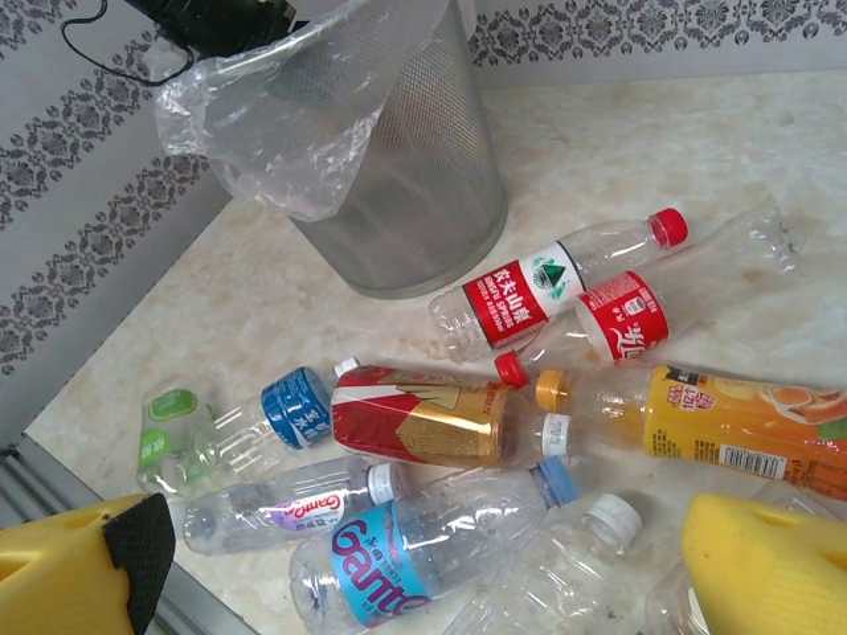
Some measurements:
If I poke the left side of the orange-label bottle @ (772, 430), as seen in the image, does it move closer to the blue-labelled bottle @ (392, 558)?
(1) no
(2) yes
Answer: 1
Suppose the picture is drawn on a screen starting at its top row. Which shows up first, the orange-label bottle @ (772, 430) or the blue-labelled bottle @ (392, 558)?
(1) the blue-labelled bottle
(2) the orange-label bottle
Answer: 2
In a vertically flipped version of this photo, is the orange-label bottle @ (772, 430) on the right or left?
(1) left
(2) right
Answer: 2
